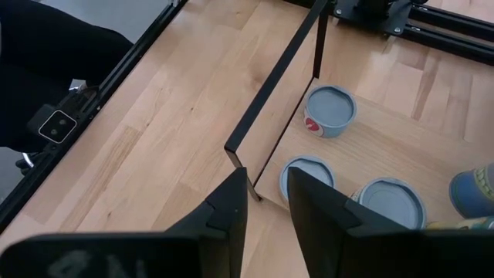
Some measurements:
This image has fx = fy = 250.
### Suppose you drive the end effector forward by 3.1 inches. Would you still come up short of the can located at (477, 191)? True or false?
true

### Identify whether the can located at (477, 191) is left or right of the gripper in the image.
right

